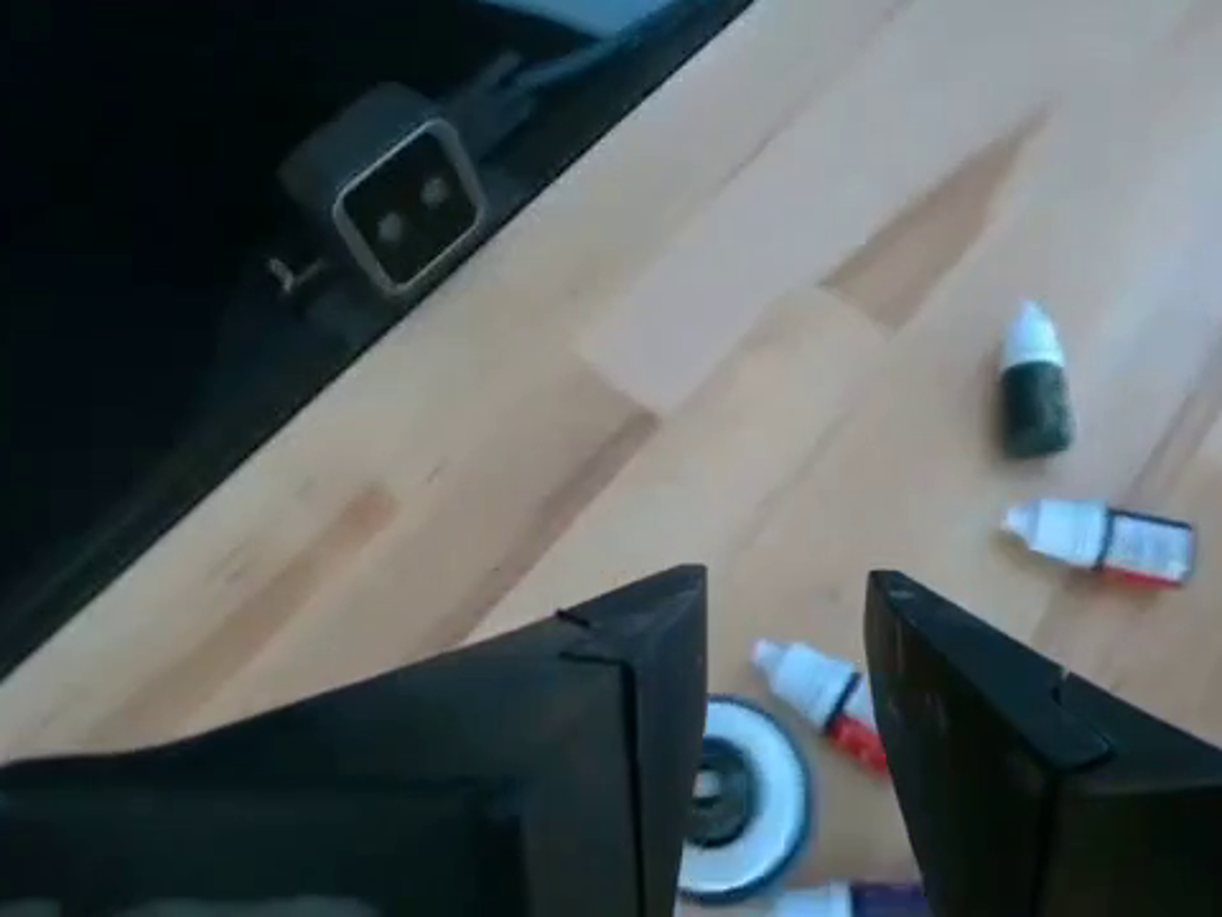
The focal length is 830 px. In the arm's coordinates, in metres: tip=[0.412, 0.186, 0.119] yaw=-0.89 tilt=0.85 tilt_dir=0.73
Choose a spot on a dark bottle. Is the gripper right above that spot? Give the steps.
Dark bottle: at (1037, 385)
Where the gripper would land: (783, 741)
Error right in the picture ≈ 0.076 m
Error up in the picture ≈ 0.099 m
Picture right, in the arm's axes = (cos(yaw), sin(yaw)) = (cos(-0.89), sin(-0.89)) = (0.629, -0.777)
Picture up, in the arm's axes = (-sin(yaw), cos(yaw)) = (0.777, 0.629)
Move = error right × picture right + error up × picture up = 0.076 × (0.629, -0.777) + 0.099 × (0.777, 0.629) = (0.125, 0.003) m
Goal = tip + move = (0.412, 0.186) + (0.125, 0.003) = (0.537, 0.189) m
Length of the move = √(0.125² + 0.003²) = 0.125 m
Lined up (within 0.02 m)? 0.125 ≥ 0.02, so no
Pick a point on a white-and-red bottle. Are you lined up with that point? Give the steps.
White-and-red bottle: at (818, 699)
Where the gripper would land: (783, 741)
Error right in the picture ≈ 0.009 m
Error up in the picture ≈ 0.011 m
Picture right, in the arm's axes = (cos(yaw), sin(yaw)) = (cos(-0.89), sin(-0.89)) = (0.629, -0.777)
Picture up, in the arm's axes = (-sin(yaw), cos(yaw)) = (0.777, 0.629)
Move = error right × picture right + error up × picture up = 0.009 × (0.629, -0.777) + 0.011 × (0.777, 0.629) = (0.014, 0.000) m
Goal = tip + move = (0.412, 0.186) + (0.014, 0.000) = (0.426, 0.186) m
Length of the move = √(0.014² + 0.000²) = 0.014 m
Lined up (within 0.02 m)? 0.014 < 0.02, so yes
